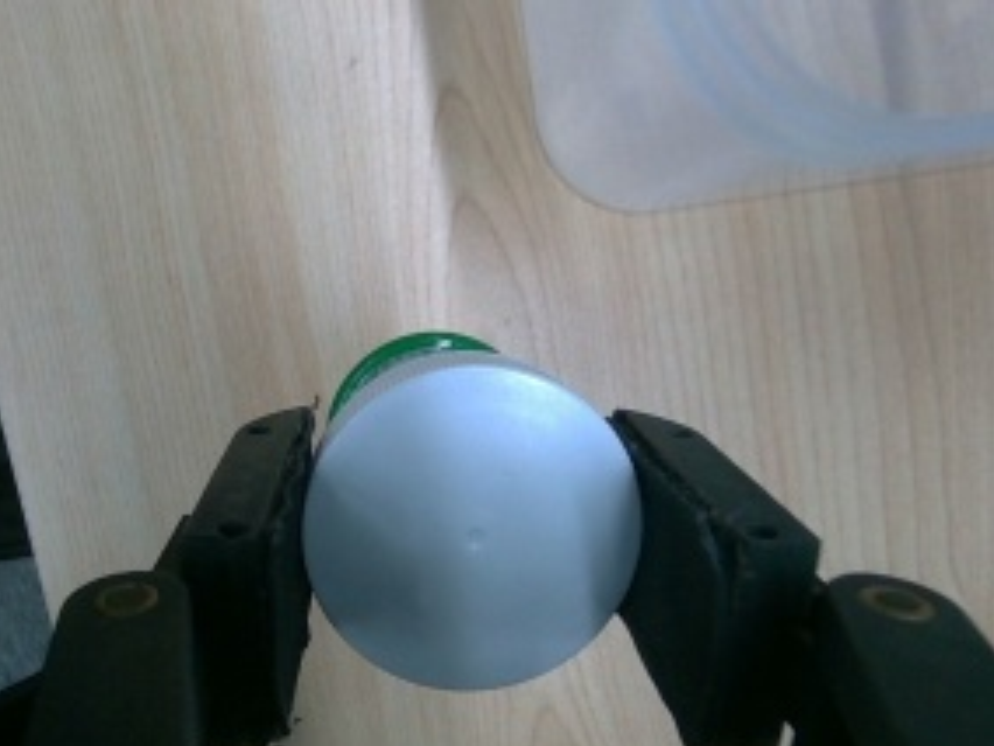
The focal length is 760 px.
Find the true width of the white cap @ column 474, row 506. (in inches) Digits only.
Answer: 1.5
